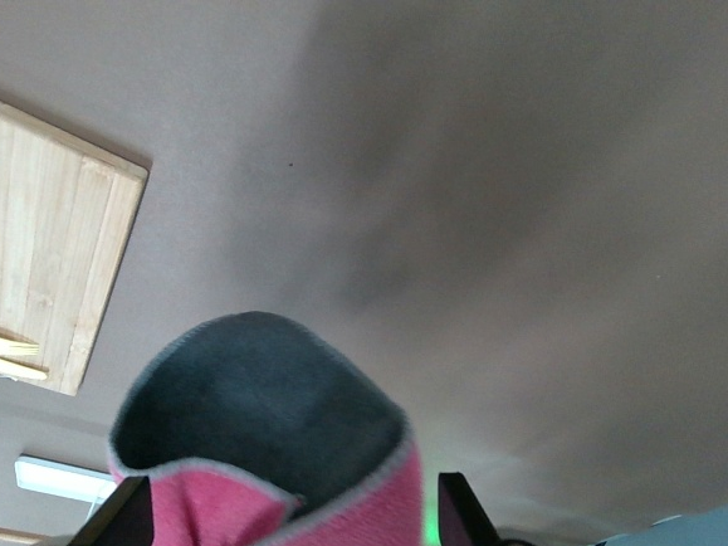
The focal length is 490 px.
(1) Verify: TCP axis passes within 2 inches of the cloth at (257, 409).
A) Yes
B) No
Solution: A) Yes
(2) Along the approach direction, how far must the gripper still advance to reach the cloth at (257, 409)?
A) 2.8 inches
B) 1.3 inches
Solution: A) 2.8 inches
